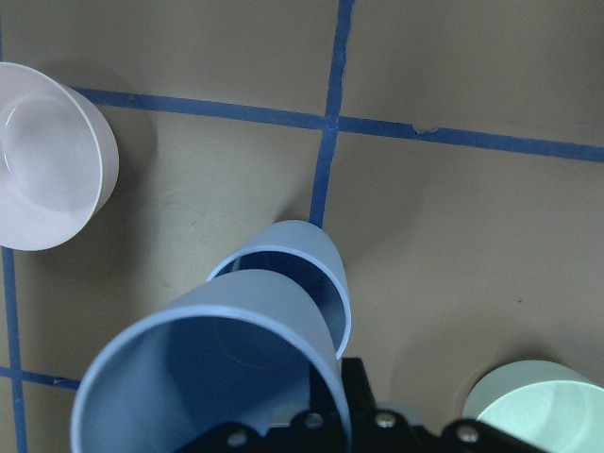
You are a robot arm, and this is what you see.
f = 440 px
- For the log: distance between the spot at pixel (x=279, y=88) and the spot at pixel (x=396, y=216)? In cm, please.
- 11.9 centimetres
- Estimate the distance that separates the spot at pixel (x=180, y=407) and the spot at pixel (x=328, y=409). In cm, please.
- 8.1 centimetres
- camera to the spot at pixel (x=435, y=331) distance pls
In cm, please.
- 32.5 centimetres
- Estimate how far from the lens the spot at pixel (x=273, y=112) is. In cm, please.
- 29.7 centimetres
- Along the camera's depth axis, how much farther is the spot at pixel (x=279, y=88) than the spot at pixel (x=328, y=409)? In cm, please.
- 17.1 centimetres
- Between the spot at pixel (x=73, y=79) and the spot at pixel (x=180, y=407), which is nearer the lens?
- the spot at pixel (x=180, y=407)
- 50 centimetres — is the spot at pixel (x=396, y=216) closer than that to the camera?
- yes
